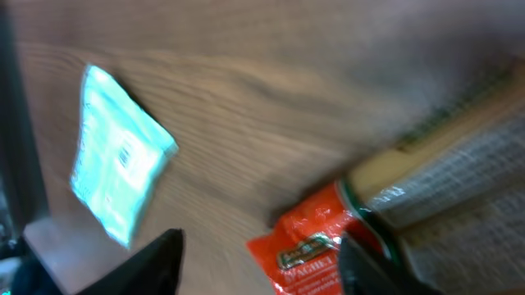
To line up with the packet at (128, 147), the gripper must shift left.
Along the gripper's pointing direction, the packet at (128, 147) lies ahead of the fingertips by 9 centimeters.
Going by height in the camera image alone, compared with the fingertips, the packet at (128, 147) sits higher.
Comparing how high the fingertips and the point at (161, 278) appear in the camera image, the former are higher.
